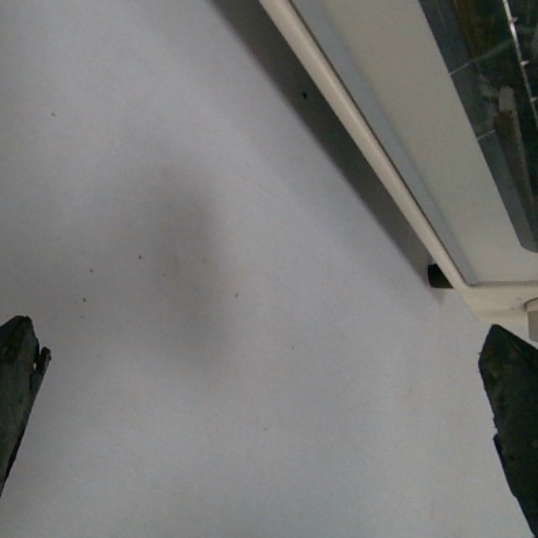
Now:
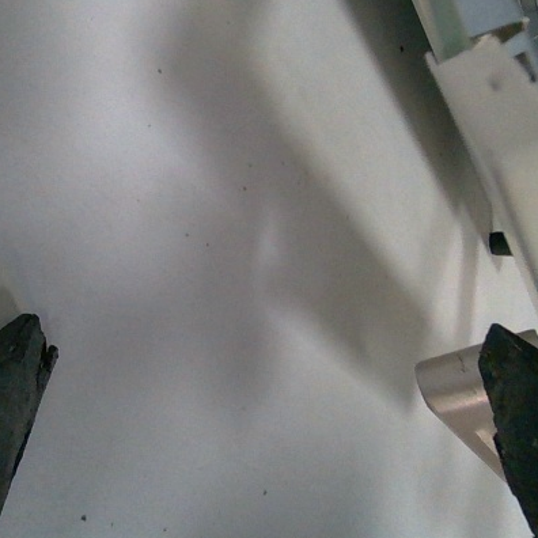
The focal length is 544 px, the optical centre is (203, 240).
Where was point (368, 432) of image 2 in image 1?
[279, 523]
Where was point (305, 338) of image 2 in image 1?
[183, 448]
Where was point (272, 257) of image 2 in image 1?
[130, 372]
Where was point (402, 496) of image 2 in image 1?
out of view
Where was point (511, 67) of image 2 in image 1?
moved
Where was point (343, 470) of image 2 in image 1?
out of view
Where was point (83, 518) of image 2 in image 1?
out of view
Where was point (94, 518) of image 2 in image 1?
out of view
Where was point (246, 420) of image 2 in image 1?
out of view
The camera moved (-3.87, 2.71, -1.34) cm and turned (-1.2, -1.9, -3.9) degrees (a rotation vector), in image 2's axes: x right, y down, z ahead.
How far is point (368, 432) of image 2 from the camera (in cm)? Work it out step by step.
Same point in image 1: (279, 523)
Lens distortion: small
Without the rotation = (279, 523) rotated by (1.2, 1.9, 3.9) degrees = (278, 515)
Disparity in x = 278 - 368 = -90 px
Pixels from centre = 278 - 203 = 75 px
Depth = (focal length · move right - pixels from centre · move ahead) / disparity = (544 · (-3.87) - 75 · (-1.34)) / (-90) = (-2105.28 - (-100.5)) / (-90) = -2004.78 / (-90) = 22.3 cm
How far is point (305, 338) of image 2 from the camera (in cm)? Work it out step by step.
Same point in image 1: (183, 448)
Lens distortion: small
Without the rotation = (183, 448) rotated by (1.2, 1.9, 3.9) degrees = (188, 434)
Disparity in x = 188 - 305 = -117 px
Pixels from centre = 188 - 203 = -15 px
Depth = (focal length · move right - pixels from centre · move ahead) / disparity = (544 · (-3.87) - (-15) · (-1.34)) / (-117) = (-2105.28 - 20.1) / (-117) = -2125.38 / (-117) = 18.2 cm
